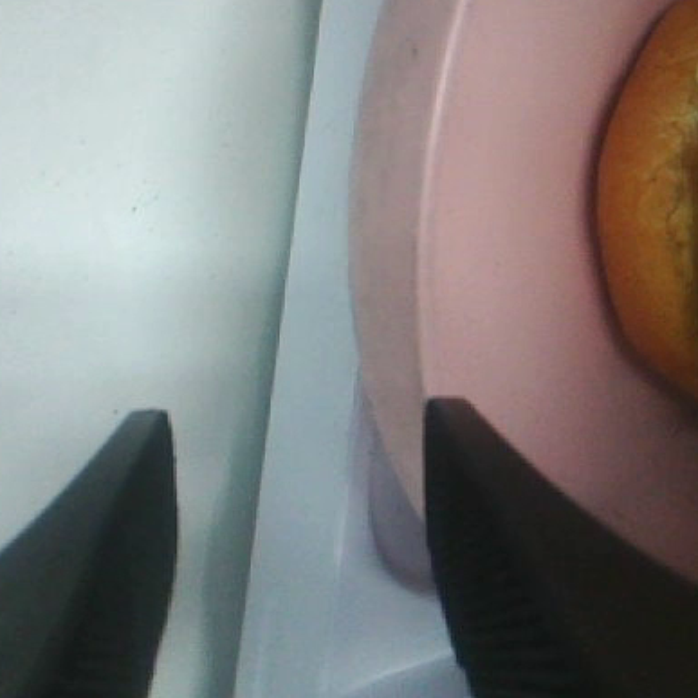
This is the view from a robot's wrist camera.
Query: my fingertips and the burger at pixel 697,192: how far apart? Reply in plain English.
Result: roughly 12.8 centimetres
